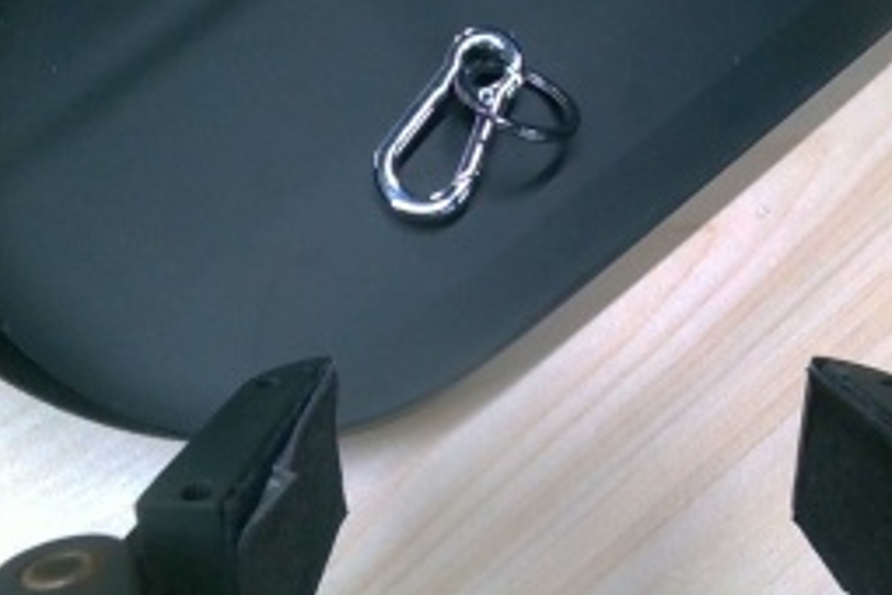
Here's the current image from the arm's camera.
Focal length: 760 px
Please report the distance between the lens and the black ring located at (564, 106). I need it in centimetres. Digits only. 18.4
